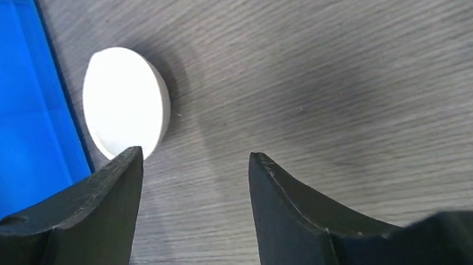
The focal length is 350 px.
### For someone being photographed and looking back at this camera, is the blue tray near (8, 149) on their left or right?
Right

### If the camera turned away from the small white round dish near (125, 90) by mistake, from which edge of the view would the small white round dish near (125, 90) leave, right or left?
Left

